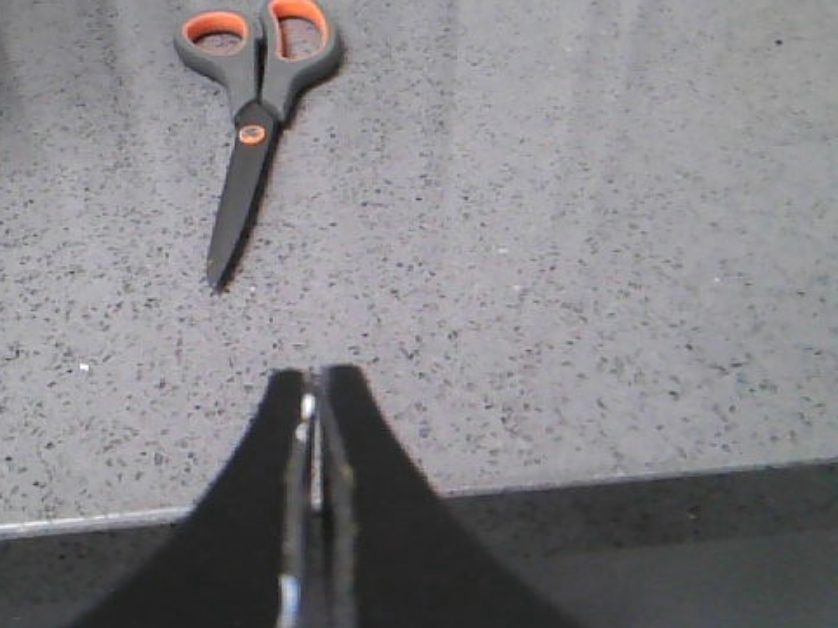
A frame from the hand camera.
Left or right of the claw is the scissors near (263, 77)?
A) right
B) left
B
Say the depth of the scissors near (263, 77).
A) 38.2 cm
B) 62.2 cm
A
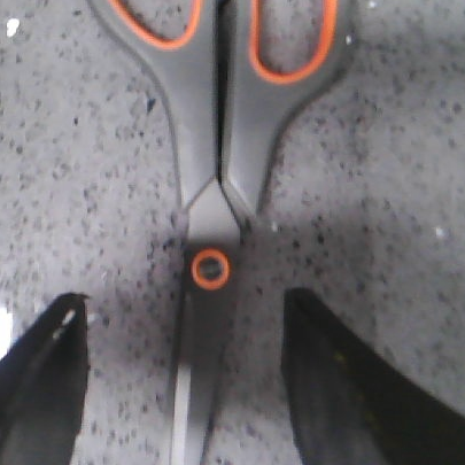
Say the depth of the scissors.
A) 15.8 cm
B) 8.0 cm
A
